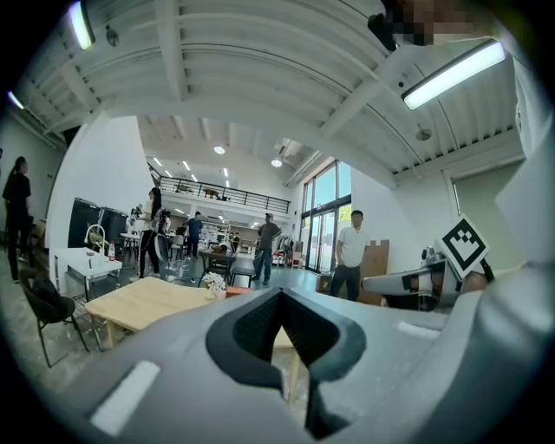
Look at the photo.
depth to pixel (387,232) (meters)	2.183
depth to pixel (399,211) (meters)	1.992
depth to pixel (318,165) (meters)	4.951
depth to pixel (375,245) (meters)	2.225
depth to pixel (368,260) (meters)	2.270
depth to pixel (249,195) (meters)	6.861
